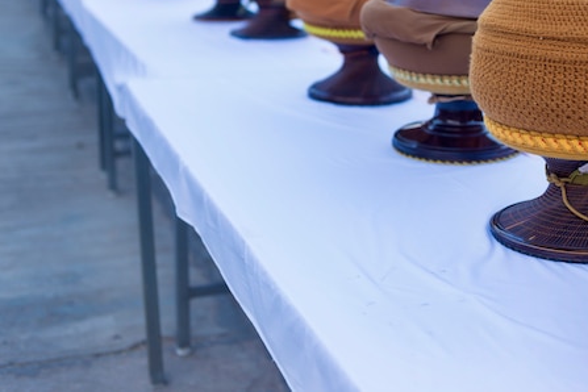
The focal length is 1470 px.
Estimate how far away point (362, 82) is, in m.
2.602
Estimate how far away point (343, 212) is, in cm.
196.9
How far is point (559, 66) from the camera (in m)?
1.701
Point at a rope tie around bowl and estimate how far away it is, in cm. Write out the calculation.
Pixel: (429, 78)
Edge pixels: (390, 70), (467, 83)
Apparent span = sqrt((467 - 390)^2 + (83 - 70)^2) = 78 px
Actual span: about 11.4 cm
Distance = focal length * actual span / apparent span = 1470 * 11.4 / 78 = 214.8 cm
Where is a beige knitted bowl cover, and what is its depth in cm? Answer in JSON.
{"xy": [578, 62], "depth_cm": 169.3}
